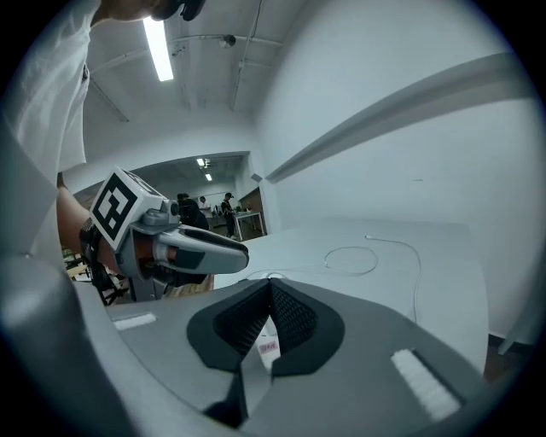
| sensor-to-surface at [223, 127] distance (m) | 2.4 |
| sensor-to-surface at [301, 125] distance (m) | 1.2 |
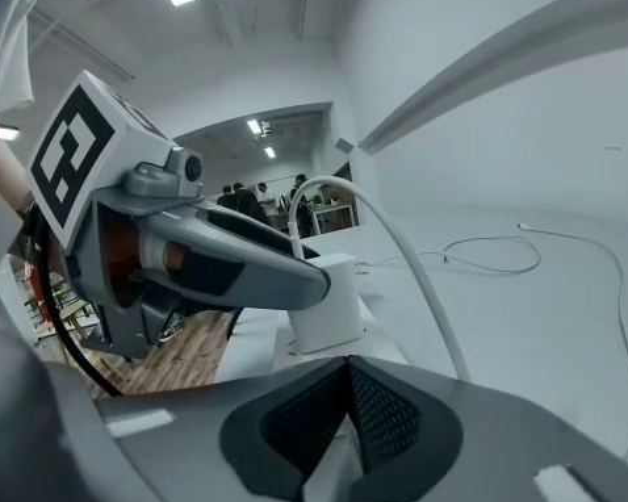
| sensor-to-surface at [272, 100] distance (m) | 2.3 |
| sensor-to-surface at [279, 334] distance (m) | 0.2 |
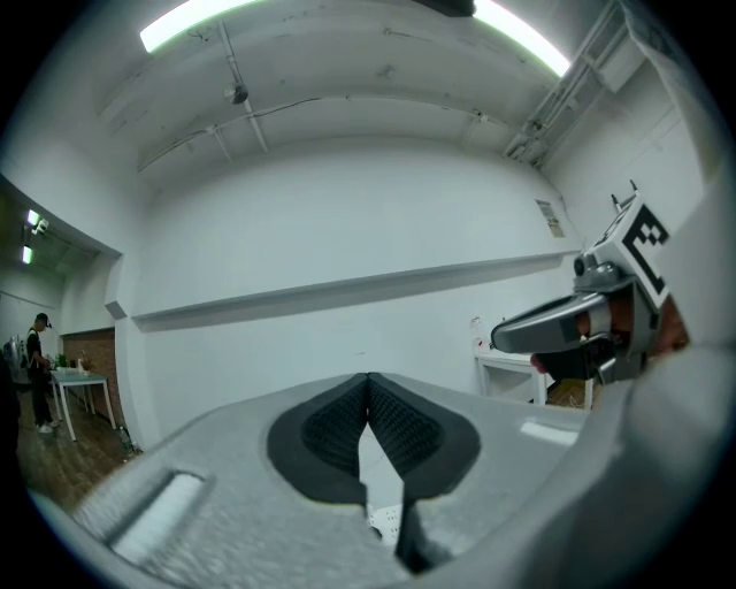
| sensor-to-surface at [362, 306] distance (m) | 1.3 |
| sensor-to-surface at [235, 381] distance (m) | 1.1 |
